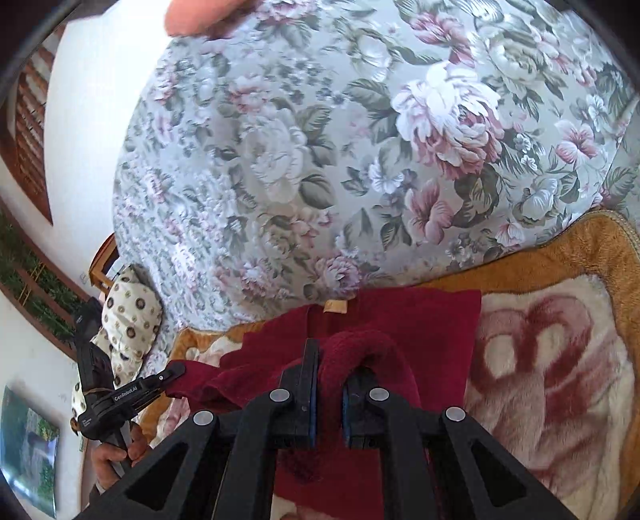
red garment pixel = (420, 316)
